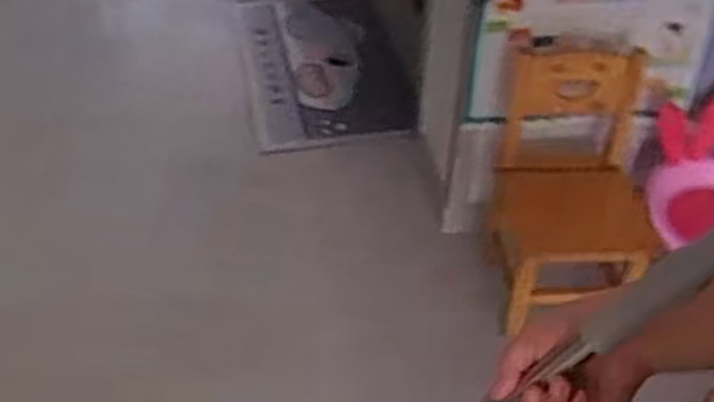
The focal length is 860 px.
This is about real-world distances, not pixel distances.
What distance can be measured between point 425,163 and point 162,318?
2.497ft

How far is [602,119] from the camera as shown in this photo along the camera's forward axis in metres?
1.73

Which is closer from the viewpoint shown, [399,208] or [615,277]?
[615,277]

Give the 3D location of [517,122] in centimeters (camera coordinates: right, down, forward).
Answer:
(32.2, -15.9, 173.9)

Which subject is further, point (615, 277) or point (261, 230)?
point (261, 230)

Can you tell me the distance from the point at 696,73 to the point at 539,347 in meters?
1.28

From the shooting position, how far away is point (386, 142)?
7.029ft

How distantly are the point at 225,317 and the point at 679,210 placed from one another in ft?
3.04

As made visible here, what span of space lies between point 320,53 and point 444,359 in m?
1.12

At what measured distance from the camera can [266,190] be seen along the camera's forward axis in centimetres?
195.2

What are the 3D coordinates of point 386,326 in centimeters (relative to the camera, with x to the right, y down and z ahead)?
(5.9, 24.9, 172.0)

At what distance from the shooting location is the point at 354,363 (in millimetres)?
1672

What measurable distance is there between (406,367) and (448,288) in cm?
21.3

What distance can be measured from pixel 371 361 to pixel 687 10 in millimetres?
892

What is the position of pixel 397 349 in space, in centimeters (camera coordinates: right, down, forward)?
(7.8, 29.0, 169.3)

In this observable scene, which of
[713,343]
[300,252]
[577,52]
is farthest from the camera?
[300,252]

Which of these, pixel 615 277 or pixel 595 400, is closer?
pixel 595 400

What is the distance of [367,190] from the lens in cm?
198.0

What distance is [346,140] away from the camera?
6.991 ft

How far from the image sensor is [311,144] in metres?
2.11

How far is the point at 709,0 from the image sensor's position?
5.281 ft

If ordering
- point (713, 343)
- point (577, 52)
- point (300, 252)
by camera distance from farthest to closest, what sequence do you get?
point (300, 252) > point (577, 52) > point (713, 343)

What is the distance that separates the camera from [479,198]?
72.43 inches
